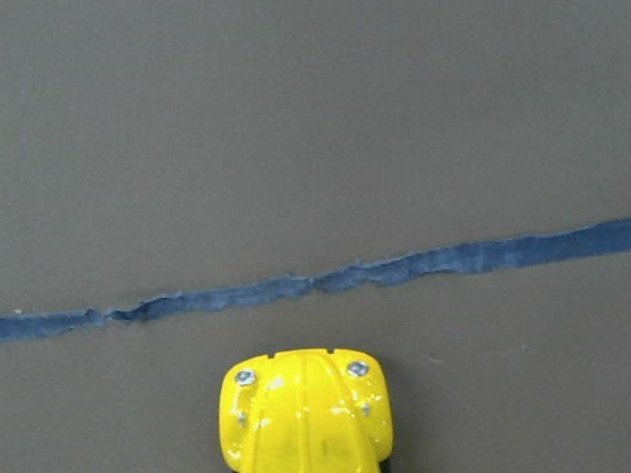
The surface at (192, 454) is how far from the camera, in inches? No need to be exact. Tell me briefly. The depth is 7 inches.
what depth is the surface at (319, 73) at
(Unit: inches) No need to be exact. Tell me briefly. The depth is 7 inches.
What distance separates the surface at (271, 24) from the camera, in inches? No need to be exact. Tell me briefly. The surface at (271, 24) sits about 8 inches away.
